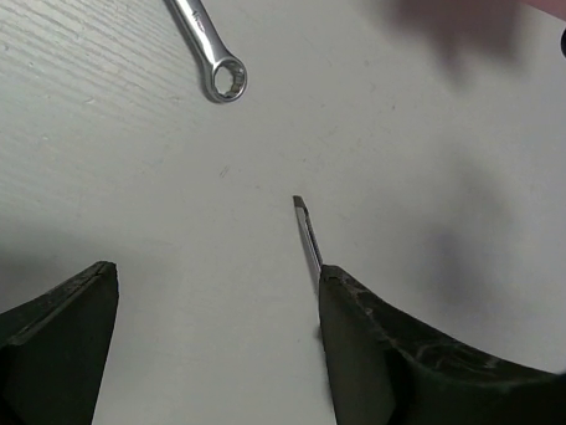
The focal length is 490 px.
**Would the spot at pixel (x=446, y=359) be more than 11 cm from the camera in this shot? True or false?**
False.

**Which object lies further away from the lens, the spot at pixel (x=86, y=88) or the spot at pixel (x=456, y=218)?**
The spot at pixel (x=456, y=218).

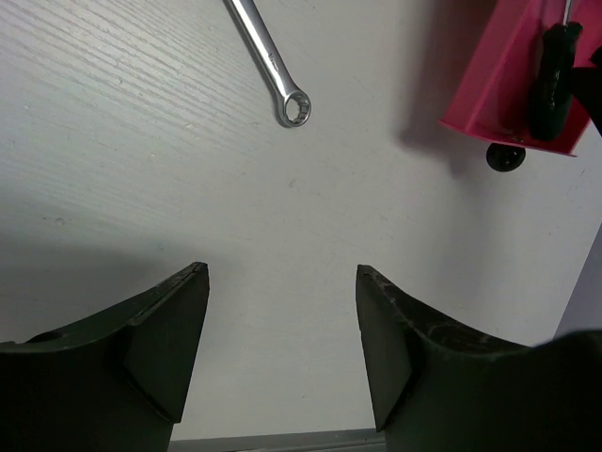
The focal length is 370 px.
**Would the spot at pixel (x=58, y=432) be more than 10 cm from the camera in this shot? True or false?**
False.

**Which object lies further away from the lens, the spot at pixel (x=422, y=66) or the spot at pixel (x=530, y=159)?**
The spot at pixel (x=530, y=159).

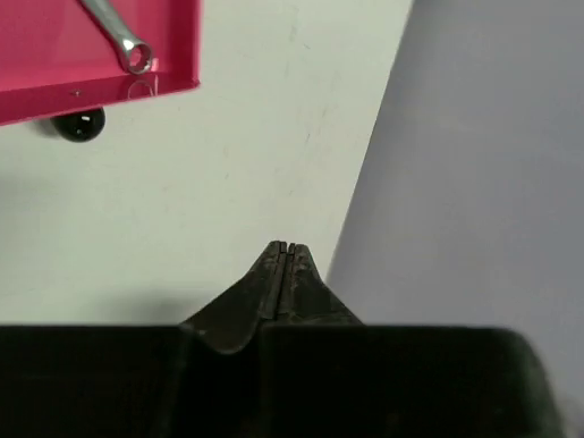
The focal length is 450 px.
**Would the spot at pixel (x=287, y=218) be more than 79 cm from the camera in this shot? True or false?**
False.

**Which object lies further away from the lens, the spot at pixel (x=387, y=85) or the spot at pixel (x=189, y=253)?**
The spot at pixel (x=387, y=85).

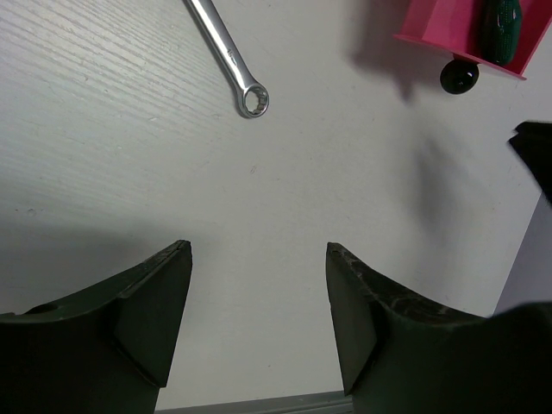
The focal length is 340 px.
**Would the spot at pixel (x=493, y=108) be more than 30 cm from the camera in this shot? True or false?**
True.

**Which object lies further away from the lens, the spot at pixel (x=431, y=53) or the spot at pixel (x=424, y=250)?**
The spot at pixel (x=424, y=250).

